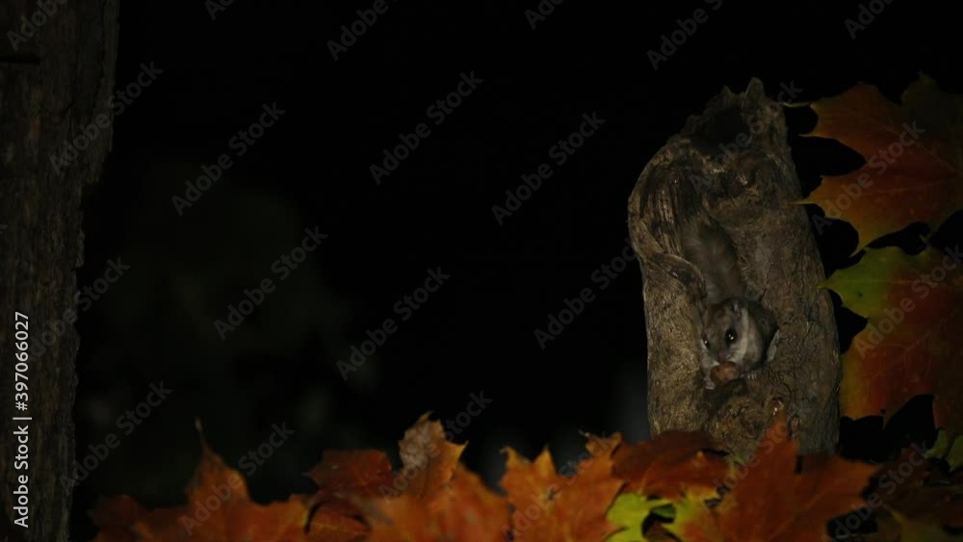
[request] Give me the direct distance from the flying squirrel located at (726, 310) to the red-orange leaf located at (671, 466).
[reply] 201 mm
[request] Between the red-orange leaf located at (671, 466) and the flying squirrel located at (726, 310), what's closest to the camera?
[reply] the red-orange leaf
[request] What's the minimum gripper opening that fits around the flying squirrel located at (726, 310)?
[reply] 42 mm
